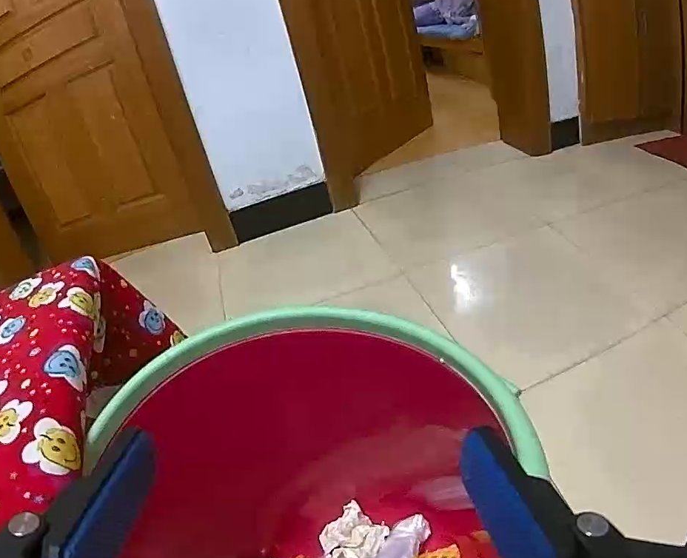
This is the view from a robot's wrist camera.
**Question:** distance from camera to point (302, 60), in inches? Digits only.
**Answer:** 52.2

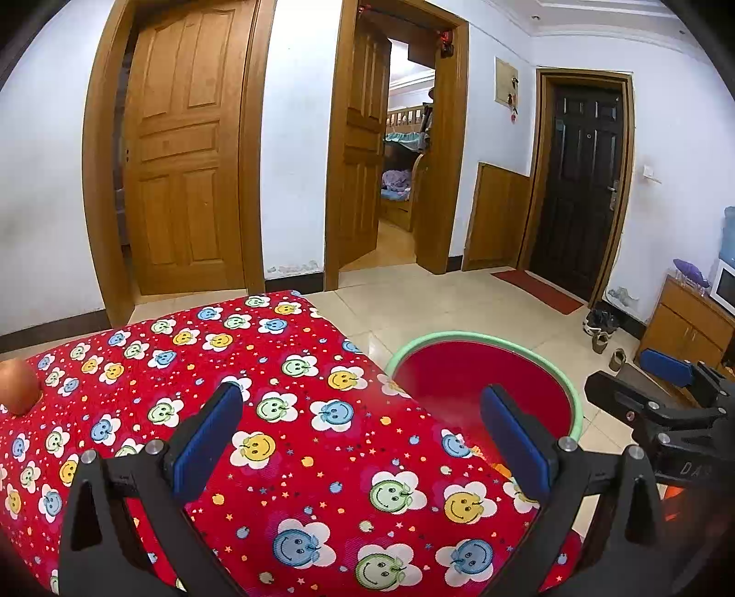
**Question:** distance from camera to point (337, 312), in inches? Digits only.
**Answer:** 58.6

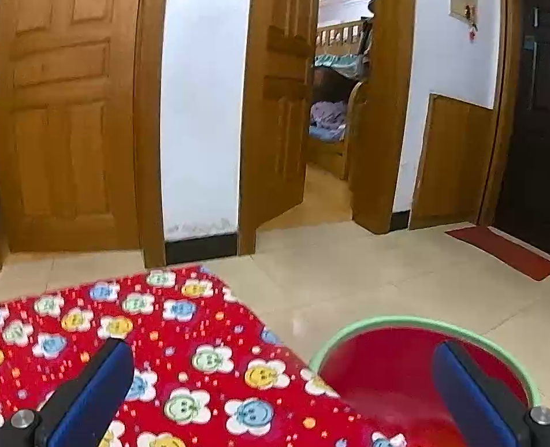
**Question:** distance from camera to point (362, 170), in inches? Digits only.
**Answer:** 87.3

